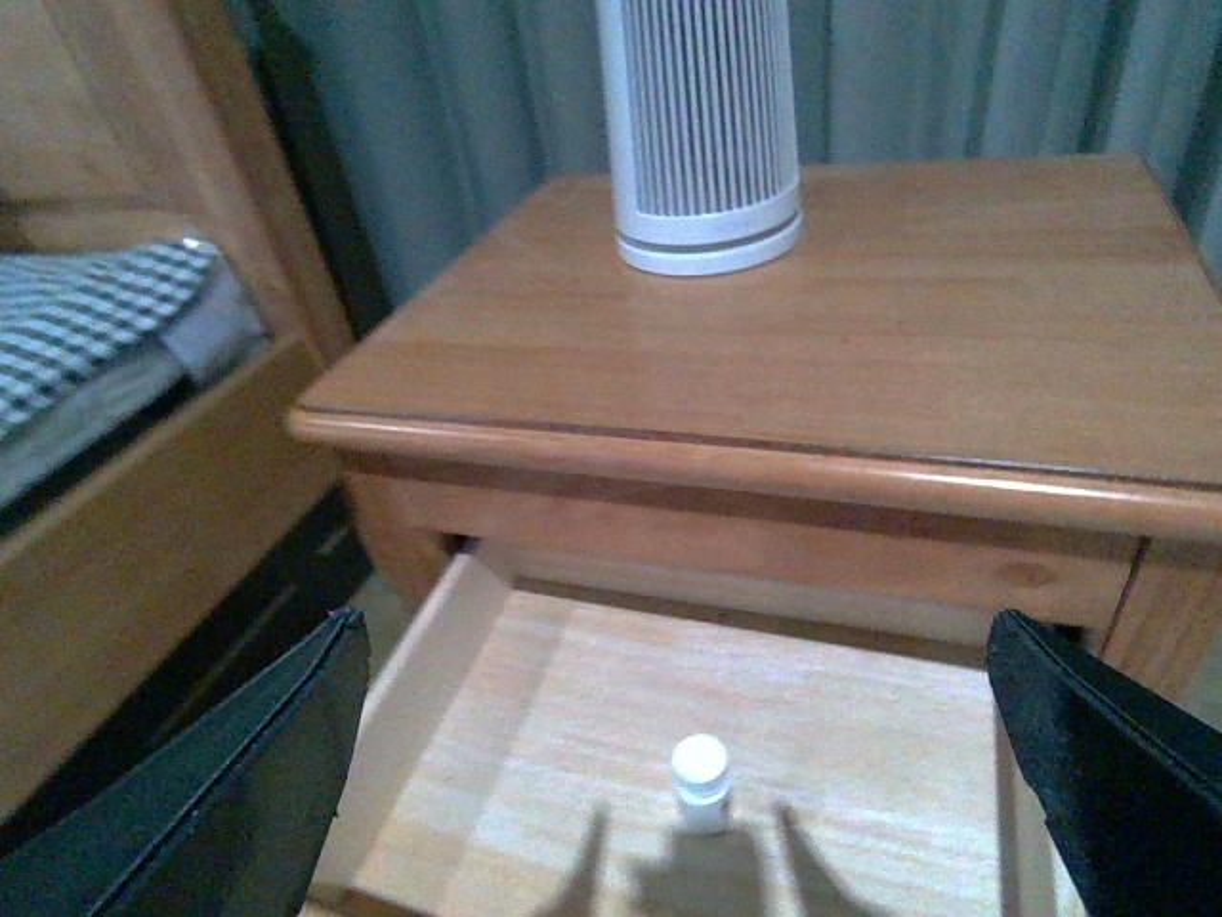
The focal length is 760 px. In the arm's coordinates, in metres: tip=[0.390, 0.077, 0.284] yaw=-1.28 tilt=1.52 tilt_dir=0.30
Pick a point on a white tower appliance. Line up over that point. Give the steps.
White tower appliance: pixel (697, 77)
Going straight down, the gripper lands: below the image
Offset right in the image: about 0.043 m
Offset up in the image: about 0.411 m
Image right, in the arm's axes = (cos(yaw), sin(yaw)) = (cos(-1.28), sin(-1.28)) = (0.287, -0.958)
Image up, in the arm's axes = (-sin(yaw), cos(yaw)) = (0.958, 0.287)
Move = offset right * image right + offset up * image up = 0.043 * (0.287, -0.958) + 0.411 * (0.958, 0.287) = (0.406, 0.077) m
New position = tip + move = (0.390, 0.077) + (0.406, 0.077) = (0.796, 0.154) m
Length of the move = sqrt(0.406^2 + 0.077^2) = 0.413 m
Lined up before moving (within 0.02 m)? 0.413 >= 0.02, so no
